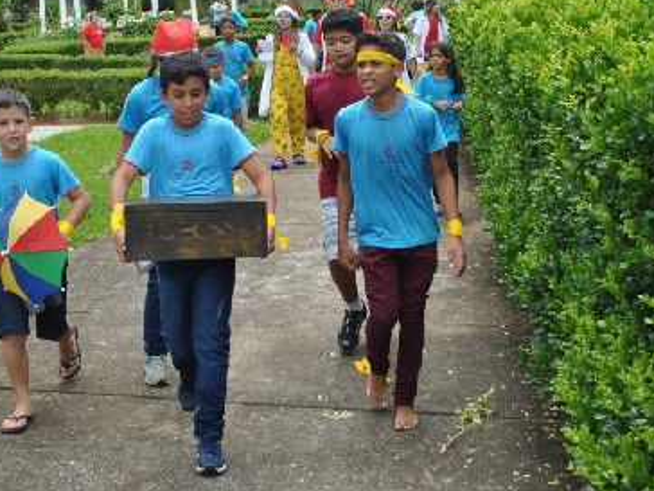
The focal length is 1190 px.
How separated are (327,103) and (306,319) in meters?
1.32

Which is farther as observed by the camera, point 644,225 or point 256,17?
point 256,17

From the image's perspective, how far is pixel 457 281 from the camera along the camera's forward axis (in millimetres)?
7806

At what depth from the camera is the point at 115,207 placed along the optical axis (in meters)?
4.98

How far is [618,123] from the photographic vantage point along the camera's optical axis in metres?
3.91

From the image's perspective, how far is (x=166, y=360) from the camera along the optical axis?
19.5ft

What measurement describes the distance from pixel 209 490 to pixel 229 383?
50.1 inches

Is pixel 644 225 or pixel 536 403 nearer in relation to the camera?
pixel 644 225

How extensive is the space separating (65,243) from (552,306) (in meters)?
2.17

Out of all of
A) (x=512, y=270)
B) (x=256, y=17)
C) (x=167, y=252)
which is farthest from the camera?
(x=256, y=17)

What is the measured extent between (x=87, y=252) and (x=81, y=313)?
1.73 meters

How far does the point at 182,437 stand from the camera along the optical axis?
5.20 meters

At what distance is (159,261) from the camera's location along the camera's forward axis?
4.81 m

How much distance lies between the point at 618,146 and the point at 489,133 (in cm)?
516

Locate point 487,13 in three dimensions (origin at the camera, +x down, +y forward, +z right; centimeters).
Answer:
(-215, 1097, 149)

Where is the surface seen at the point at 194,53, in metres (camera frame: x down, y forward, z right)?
(-0.85, 5.19, -0.58)

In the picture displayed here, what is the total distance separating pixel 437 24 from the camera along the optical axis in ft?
45.8

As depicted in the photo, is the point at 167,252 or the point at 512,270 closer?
the point at 167,252

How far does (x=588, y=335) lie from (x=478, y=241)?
4.74 m

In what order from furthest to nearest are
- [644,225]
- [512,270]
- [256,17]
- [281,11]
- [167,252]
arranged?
[256,17] > [281,11] > [512,270] > [167,252] > [644,225]

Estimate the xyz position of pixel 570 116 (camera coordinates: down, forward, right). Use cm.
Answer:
(-49, 453, 93)

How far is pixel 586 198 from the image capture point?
433 cm

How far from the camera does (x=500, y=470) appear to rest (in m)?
4.76
